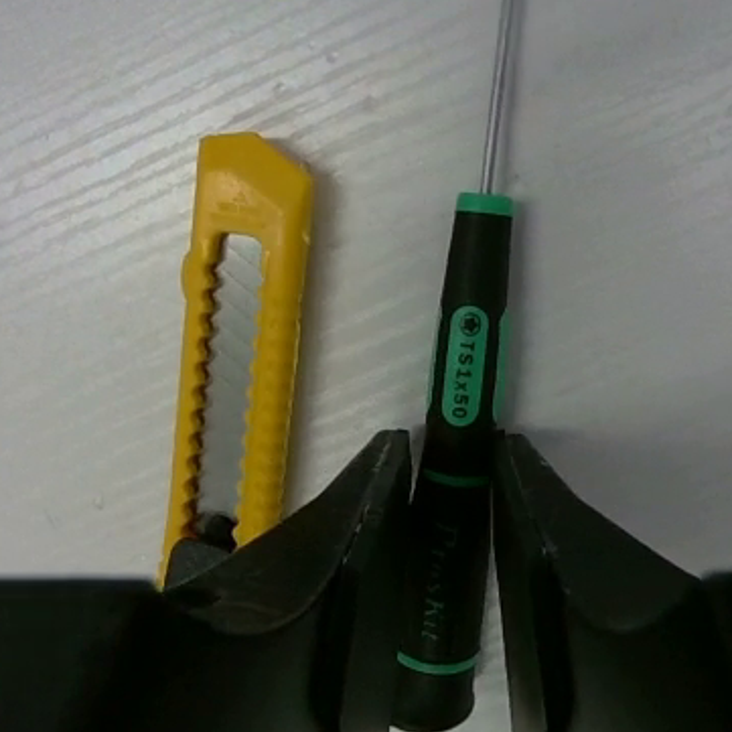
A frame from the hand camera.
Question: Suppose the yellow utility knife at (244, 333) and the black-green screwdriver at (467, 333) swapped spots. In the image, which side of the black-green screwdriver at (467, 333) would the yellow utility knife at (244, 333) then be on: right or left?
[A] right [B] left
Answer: A

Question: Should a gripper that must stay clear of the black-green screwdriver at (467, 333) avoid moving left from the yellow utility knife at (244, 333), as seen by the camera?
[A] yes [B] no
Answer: B

